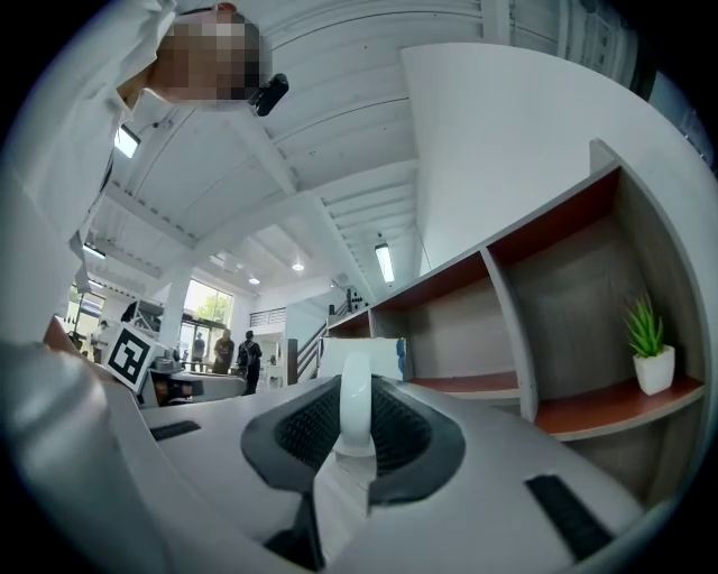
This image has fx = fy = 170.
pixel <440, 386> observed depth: 0.304m
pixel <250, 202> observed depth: 1.750m
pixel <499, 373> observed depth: 0.266m
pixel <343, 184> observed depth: 1.534m
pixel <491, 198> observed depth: 0.539m
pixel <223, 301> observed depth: 4.738m
